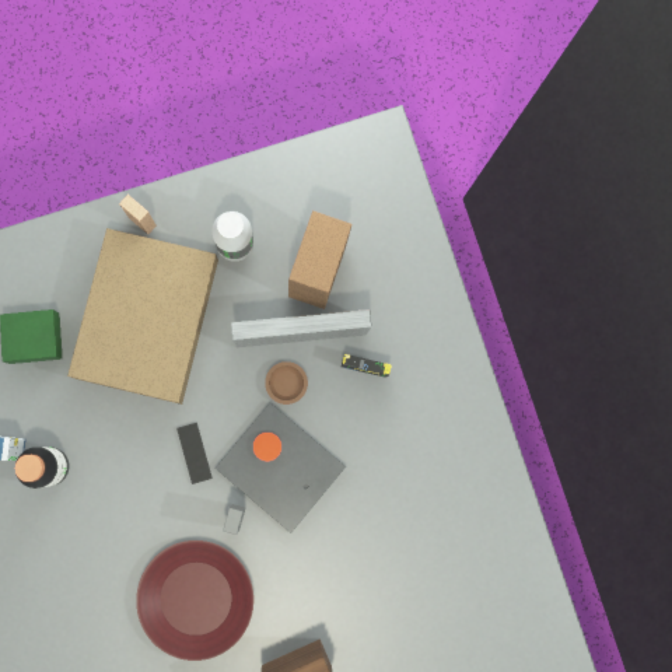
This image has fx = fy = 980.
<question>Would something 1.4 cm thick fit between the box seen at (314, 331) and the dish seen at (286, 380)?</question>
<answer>yes</answer>
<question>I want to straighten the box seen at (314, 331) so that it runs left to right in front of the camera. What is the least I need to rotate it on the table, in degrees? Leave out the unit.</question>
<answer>6</answer>
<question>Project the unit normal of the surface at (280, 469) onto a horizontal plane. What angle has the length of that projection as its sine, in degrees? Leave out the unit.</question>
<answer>0</answer>
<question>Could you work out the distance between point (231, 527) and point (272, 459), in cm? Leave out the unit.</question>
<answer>10.4</answer>
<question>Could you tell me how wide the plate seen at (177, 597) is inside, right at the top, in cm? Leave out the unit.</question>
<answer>13.5</answer>
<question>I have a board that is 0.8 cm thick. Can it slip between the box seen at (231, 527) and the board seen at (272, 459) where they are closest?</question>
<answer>yes</answer>
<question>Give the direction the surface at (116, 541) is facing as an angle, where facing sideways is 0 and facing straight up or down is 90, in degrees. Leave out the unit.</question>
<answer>90</answer>
